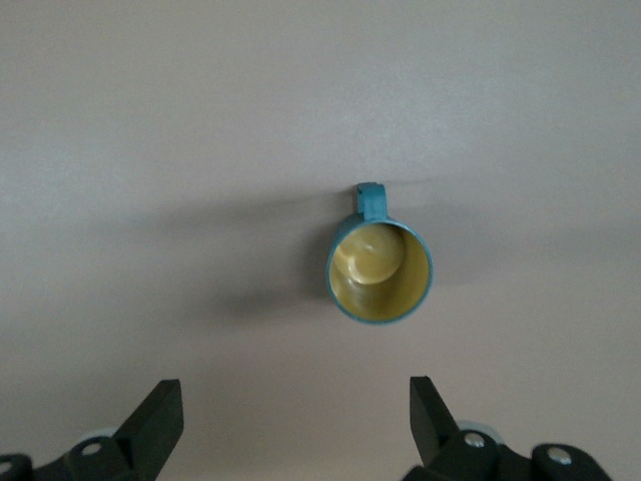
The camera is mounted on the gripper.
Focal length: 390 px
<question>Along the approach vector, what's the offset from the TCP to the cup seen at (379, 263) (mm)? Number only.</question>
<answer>223</answer>
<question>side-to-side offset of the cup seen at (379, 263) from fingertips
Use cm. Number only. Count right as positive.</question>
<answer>6.9</answer>
